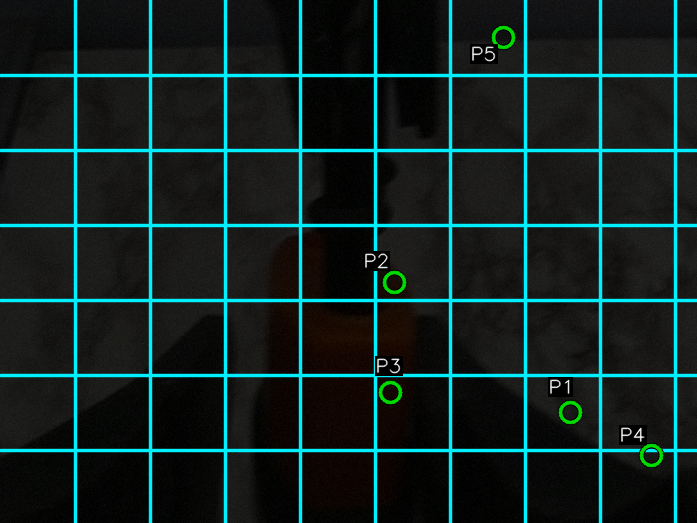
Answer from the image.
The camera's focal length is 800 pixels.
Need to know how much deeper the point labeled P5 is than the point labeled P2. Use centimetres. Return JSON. {"result_cm": 65.2}
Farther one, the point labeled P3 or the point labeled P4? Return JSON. {"result": "point labeled P4"}
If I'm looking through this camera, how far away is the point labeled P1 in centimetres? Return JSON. {"result_cm": 45.5}
